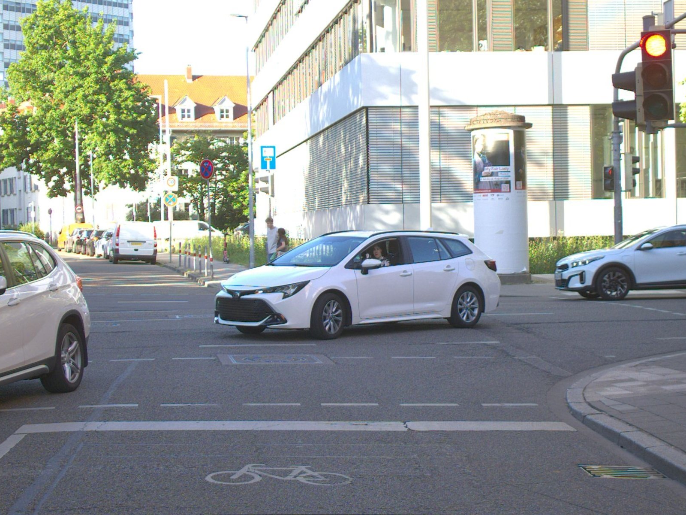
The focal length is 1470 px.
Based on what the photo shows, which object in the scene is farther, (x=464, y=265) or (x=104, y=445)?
(x=464, y=265)

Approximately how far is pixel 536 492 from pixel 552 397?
4675 mm

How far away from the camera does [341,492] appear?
885 cm

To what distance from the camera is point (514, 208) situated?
3615 centimetres

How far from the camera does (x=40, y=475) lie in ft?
30.6

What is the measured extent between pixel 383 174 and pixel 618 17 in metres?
9.26

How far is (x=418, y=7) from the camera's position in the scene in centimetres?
5195

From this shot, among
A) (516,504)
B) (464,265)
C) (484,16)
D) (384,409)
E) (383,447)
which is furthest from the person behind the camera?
(484,16)

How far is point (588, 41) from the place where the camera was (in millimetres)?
47949

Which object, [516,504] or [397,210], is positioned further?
[397,210]

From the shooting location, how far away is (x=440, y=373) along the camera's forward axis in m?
15.6

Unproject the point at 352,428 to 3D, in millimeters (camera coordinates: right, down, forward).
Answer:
(72, 1320, 11411)

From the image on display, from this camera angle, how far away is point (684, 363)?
16.2m

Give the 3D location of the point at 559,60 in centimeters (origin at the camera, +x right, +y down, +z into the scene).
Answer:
(701, -631, 4760)

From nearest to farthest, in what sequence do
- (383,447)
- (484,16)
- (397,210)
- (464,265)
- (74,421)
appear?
(383,447) → (74,421) → (464,265) → (397,210) → (484,16)

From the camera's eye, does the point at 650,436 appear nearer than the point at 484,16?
Yes

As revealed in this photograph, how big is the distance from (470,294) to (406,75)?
26631mm

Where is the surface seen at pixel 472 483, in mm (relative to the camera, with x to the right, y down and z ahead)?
(798, 1386, 9097)

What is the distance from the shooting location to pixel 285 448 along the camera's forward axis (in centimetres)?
1043

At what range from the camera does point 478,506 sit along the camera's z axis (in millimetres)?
8309

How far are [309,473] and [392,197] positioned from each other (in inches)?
1495

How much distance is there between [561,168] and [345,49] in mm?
11883

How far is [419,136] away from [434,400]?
34344 mm
